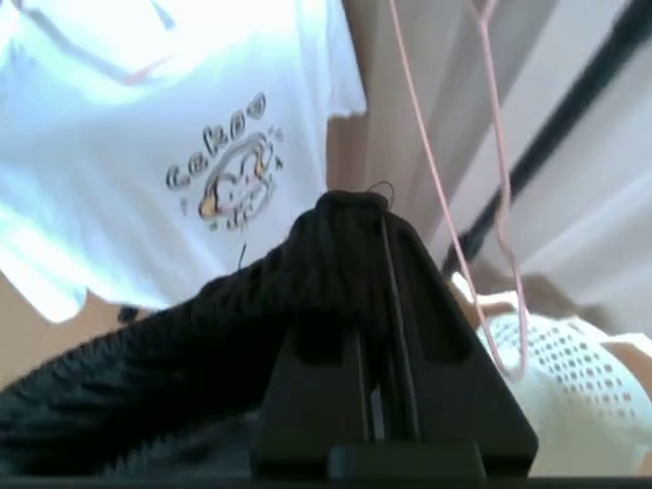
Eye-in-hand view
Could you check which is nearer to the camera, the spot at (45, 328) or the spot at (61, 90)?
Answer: the spot at (61, 90)
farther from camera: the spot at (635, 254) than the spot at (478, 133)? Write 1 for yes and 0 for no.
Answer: 1
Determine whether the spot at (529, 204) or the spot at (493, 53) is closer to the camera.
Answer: the spot at (493, 53)
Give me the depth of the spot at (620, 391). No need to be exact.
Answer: about 100 cm
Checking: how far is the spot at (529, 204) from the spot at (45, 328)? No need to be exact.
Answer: about 137 cm
